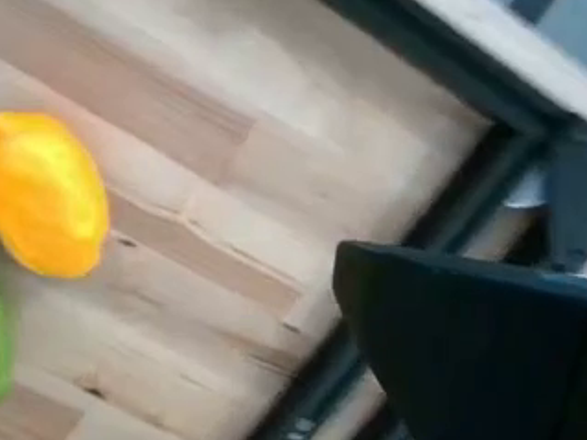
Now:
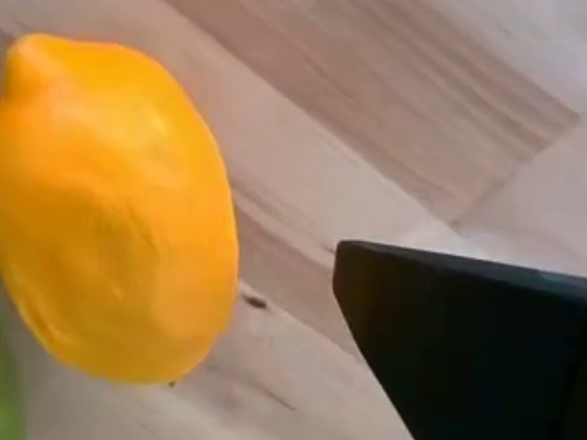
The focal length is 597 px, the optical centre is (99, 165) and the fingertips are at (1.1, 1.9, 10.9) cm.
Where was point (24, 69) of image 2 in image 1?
out of view
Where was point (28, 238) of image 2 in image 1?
[7, 202]
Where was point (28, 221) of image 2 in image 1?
[6, 194]
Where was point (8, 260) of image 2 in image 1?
out of view
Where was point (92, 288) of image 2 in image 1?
[39, 223]
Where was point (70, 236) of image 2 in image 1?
[26, 199]
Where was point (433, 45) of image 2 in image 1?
[181, 97]
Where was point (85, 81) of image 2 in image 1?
[25, 131]
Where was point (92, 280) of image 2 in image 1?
[39, 217]
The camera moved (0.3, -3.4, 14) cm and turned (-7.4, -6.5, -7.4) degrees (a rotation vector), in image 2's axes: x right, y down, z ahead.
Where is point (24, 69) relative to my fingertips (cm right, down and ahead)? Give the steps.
Same point in image 1: out of view, so can't triangulate
Depth by eye ≈ 10.8 cm
Right of the camera = (x − centre x) × depth / focal length = (24 − 99) × 10.8 / 597 = -1.4 cm
Down from the camera = (y − centre y) × depth / focal length = (69 − 165) × 10.8 / 597 = -1.7 cm
Offset = (right, down, depth) − fingertips = (-1.4, -1.7, 10.8) − (1.1, 1.9, 10.9) = (-2.5, -3.6, -0.1) cm
If I closed now, would that point be between the fingertips? no
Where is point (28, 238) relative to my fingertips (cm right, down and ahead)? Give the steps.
Same point in image 1: (7, 202)
Lens distortion: small
Corrected for the turn = (7, 202) rotated by (7.4, 6.5, 7.4) degrees = (76, 117)
Disparity in y = 117 − 238 = -121 px
Pixels from centre = 117 − 165 = -48 px
Depth = (focal length × move down − pixels from centre × move ahead) / disparity = (597 × (-3.4) − (-48) × 14) / (-121) = (-2029.8 − (-672)) / (-121) = -1357.8 / (-121) = 11.2 cm
Right of the camera = (x − centre x) × depth / focal length = (28 − 99) × 11.2 / 597 = -1.3 cm
Down from the camera = (y − centre y) × depth / focal length = (238 − 165) × 11.2 / 597 = 1.4 cm
Offset = (right, down, depth) − fingertips = (-1.3, 1.4, 11.2) − (1.1, 1.9, 10.9) = (-2.4, -0.5, 0.3) cm
If I closed now, would that point be between the fingertips? maybe
